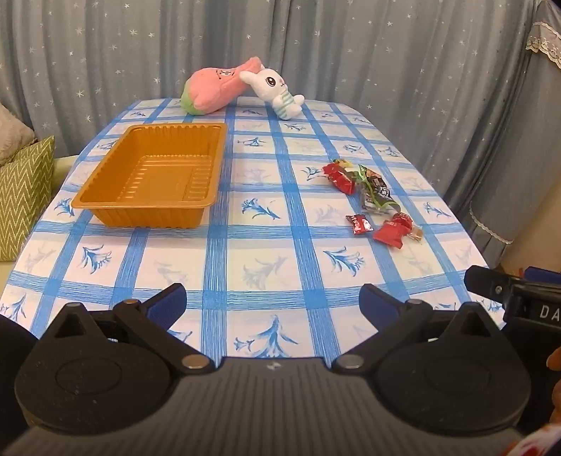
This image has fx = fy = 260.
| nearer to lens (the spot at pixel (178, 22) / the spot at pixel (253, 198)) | spot at pixel (253, 198) |
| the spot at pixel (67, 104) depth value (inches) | 29.4 |
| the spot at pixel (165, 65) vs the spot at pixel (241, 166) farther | spot at pixel (165, 65) |
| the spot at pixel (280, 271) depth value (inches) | 13.2 |
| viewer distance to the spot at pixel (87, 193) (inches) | 12.3 |
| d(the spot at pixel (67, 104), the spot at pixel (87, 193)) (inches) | 34.8 |
